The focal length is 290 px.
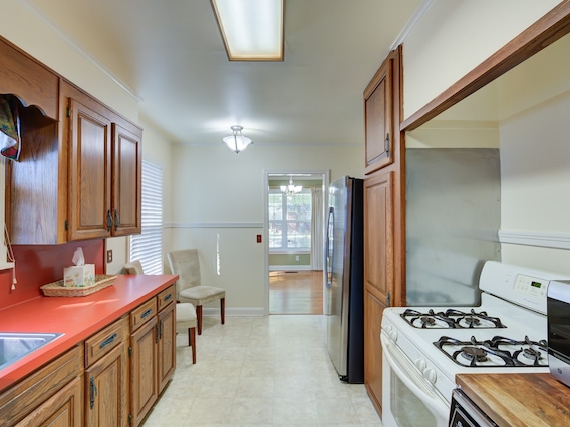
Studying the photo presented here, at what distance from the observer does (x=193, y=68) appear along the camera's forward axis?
81.8 inches

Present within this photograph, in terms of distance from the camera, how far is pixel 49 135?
5.04 feet

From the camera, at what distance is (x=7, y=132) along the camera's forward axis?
1.42 metres

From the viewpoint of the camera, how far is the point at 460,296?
180cm

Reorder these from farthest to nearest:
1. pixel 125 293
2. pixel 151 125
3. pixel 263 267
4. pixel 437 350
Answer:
pixel 263 267
pixel 151 125
pixel 125 293
pixel 437 350

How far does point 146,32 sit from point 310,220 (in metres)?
6.30

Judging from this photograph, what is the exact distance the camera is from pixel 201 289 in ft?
12.0

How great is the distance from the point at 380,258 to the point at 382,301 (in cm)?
29

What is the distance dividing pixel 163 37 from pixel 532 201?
231 centimetres

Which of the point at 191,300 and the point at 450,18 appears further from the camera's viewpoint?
the point at 191,300

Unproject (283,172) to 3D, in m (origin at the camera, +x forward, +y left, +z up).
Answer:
(4.23, 0.03, 0.60)

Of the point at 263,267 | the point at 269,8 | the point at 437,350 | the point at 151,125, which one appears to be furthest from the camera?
the point at 263,267

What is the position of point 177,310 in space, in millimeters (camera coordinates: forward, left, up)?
(2863, 1094, -981)

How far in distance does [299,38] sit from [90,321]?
6.36 ft

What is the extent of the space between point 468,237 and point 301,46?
1593 mm

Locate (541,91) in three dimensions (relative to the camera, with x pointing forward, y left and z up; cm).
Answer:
(148, -130, 62)

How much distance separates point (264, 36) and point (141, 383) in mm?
2340

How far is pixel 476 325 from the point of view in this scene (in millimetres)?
1457

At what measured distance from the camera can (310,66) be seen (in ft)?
6.81

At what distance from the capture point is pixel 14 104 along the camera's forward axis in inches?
58.6

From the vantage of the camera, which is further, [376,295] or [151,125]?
[151,125]

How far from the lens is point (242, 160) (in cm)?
422

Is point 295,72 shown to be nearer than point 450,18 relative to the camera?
No
